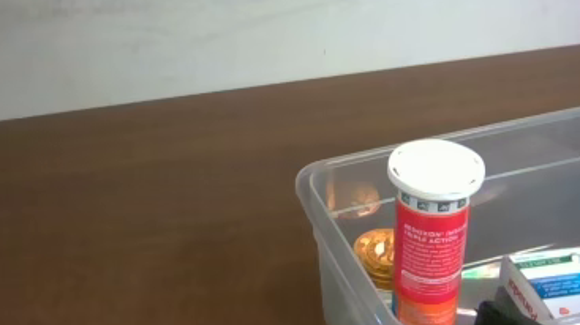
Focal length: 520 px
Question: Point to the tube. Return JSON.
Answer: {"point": [430, 237]}

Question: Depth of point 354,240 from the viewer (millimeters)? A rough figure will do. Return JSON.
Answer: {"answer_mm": 309}

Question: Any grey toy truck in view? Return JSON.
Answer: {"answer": false}

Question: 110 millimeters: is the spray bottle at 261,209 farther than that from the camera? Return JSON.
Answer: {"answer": null}

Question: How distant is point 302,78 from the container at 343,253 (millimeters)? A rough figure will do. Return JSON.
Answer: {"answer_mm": 448}

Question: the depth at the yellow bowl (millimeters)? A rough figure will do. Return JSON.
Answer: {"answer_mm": null}

